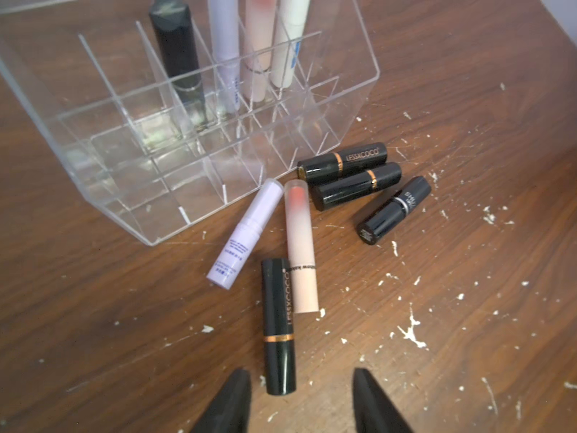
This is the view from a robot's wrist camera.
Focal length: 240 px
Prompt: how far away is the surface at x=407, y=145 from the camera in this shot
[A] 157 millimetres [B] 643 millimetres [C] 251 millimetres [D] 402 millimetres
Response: C

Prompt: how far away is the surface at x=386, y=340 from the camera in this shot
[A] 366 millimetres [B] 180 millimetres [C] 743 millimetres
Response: B

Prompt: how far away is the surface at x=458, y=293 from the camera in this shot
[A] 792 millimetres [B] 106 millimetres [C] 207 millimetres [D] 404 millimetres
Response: C

